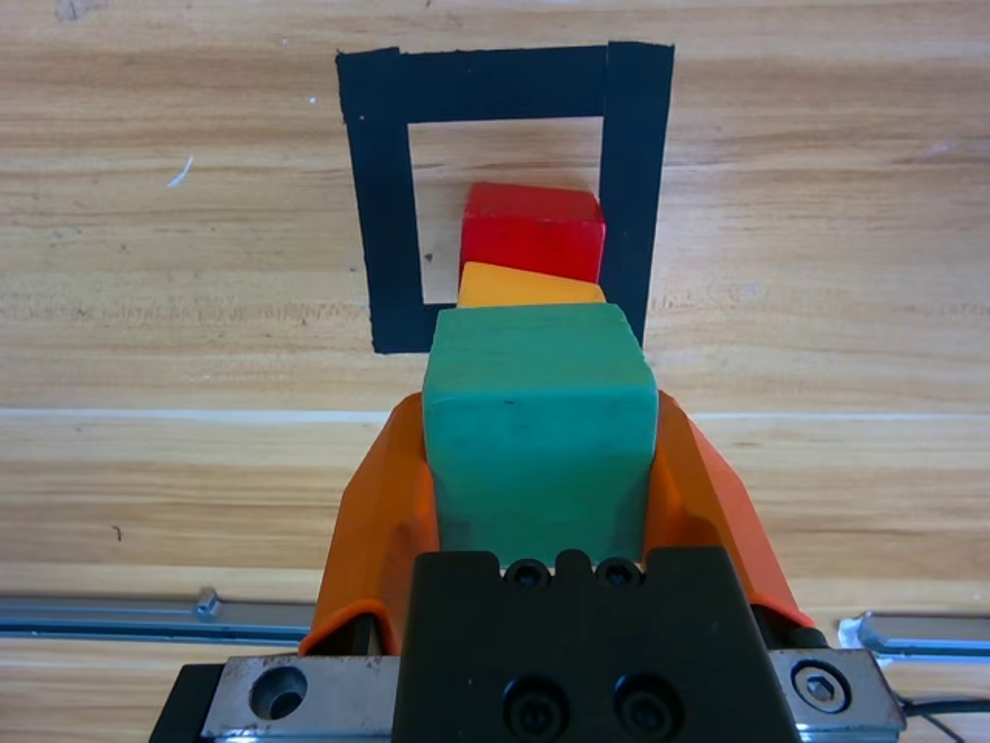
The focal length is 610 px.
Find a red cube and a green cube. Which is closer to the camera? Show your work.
Red cube: at (531, 239), depth ≈ 16.7 cm
Green cube: at (537, 418), depth ≈ 10.7 cm
Depths: 10.7 < 16.7
Closer to the camera: green cube
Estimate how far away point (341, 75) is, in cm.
18.8
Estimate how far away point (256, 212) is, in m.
0.211
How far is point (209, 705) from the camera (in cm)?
7.4
